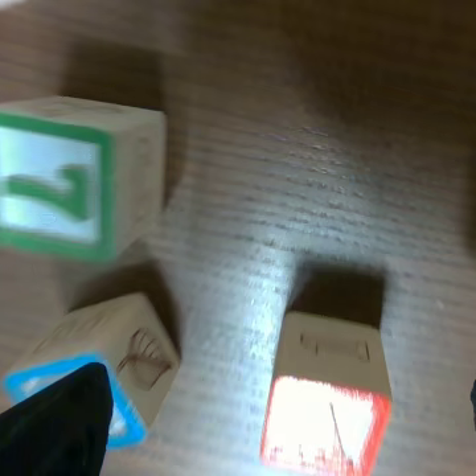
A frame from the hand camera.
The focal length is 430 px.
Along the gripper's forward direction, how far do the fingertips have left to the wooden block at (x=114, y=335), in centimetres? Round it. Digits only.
2
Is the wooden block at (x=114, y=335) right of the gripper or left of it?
left
